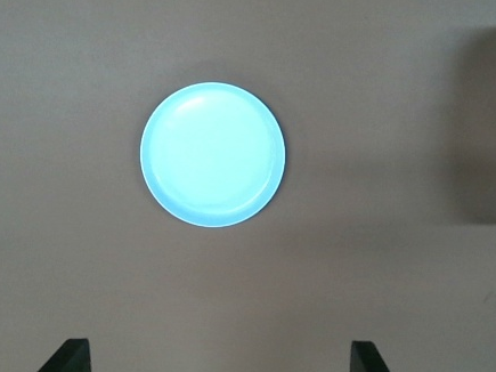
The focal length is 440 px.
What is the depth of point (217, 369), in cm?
64.5
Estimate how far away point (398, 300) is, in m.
0.62
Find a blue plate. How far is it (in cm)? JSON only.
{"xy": [212, 147], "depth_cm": 57.9}
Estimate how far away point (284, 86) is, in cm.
56.7
